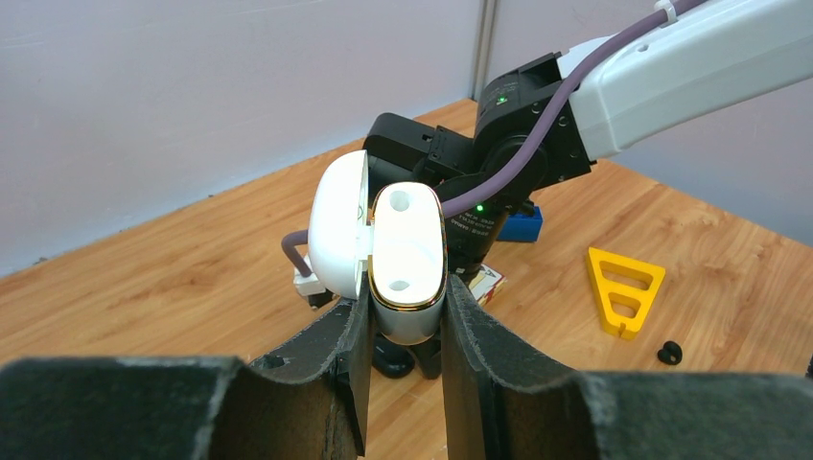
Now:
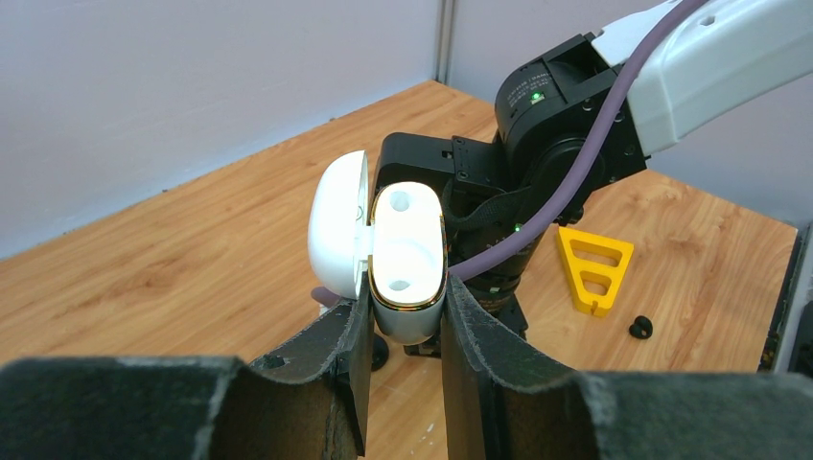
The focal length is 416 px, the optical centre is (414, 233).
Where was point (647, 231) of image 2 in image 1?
[680, 256]
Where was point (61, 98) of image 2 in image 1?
[128, 108]
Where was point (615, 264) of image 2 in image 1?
[644, 288]
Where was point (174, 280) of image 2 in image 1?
[215, 279]
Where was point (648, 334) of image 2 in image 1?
[677, 360]
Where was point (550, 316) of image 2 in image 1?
[576, 336]
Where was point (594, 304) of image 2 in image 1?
[622, 326]
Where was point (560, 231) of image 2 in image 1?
[589, 251]
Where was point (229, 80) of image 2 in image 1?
[276, 94]
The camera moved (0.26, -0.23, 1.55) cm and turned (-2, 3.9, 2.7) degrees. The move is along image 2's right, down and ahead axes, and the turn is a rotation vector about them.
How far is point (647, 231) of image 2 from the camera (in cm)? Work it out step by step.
Match in image 1: (680, 256)
Lens distortion: small
With the camera's turn undone = (680, 256) rotated by (2, -3.9, -2.7) degrees = (642, 229)
Disparity in x = 642 - 647 = -5 px, too small to triangulate
Depth ≈ 57.9 cm
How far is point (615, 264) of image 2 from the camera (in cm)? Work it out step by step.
Match in image 1: (644, 288)
Lens distortion: small
With the camera's turn undone = (644, 288) rotated by (2, -3.9, -2.7) degrees = (609, 262)
Disparity in x = 609 - 615 = -6 px, too small to triangulate
Depth ≈ 52.2 cm
